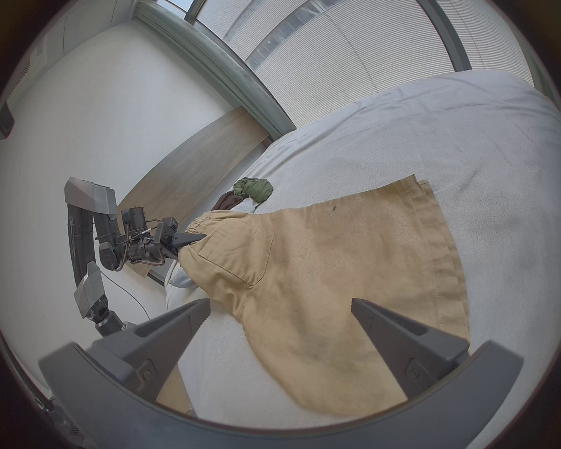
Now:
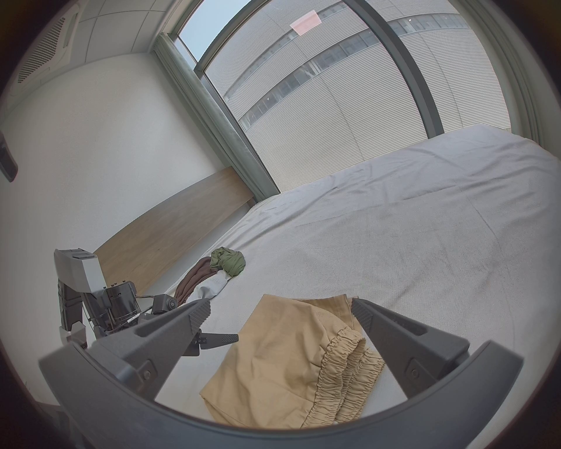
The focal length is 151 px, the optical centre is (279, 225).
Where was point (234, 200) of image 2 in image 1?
[248, 140]
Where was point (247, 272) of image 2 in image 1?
[276, 194]
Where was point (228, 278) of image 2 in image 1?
[256, 205]
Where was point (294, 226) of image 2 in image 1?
[324, 144]
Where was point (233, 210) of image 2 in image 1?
[249, 151]
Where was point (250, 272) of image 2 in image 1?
[280, 193]
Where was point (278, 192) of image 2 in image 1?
[295, 128]
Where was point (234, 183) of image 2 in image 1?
[246, 123]
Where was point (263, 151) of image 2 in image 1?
[275, 85]
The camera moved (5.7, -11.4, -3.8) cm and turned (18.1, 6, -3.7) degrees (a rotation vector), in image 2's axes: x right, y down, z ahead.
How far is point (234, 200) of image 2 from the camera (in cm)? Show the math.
In image 1: (248, 140)
Lens distortion: too large to triangulate
Estimated depth ≈ 136.0 cm
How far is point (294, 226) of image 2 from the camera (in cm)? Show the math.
In image 1: (324, 144)
Lens distortion: too large to triangulate
Estimated depth ≈ 60.7 cm
